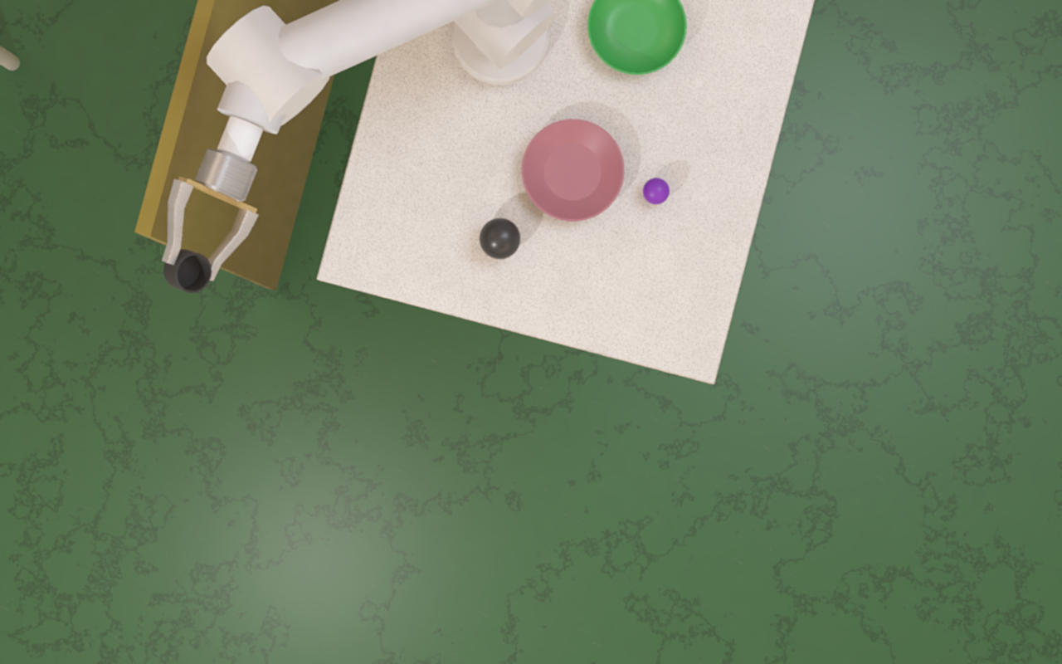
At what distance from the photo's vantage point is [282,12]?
2813 millimetres

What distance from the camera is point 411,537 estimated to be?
3.454 m

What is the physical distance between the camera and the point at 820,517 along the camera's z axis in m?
3.455

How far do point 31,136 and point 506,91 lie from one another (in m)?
1.265

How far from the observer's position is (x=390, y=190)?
2582 mm

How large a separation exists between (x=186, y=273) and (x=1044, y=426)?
181.8 centimetres

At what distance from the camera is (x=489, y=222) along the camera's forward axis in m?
2.539

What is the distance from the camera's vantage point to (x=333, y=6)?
2251mm

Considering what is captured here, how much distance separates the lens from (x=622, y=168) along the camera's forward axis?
255.9cm

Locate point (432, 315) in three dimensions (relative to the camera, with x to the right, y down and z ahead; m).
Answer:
(-0.182, -0.030, 3.470)

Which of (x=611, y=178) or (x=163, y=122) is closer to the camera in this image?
(x=611, y=178)

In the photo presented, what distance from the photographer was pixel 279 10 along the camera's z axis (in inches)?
109.53

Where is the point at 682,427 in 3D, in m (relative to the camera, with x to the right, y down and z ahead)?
(0.279, 0.177, 3.461)

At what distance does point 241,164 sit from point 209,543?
1.349m

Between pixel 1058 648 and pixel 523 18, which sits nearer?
pixel 523 18

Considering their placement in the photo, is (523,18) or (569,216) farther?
(569,216)

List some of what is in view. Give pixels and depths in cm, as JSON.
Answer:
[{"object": "bowl", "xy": [636, 33], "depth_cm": 258.6}]

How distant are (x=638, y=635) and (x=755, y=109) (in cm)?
122.6
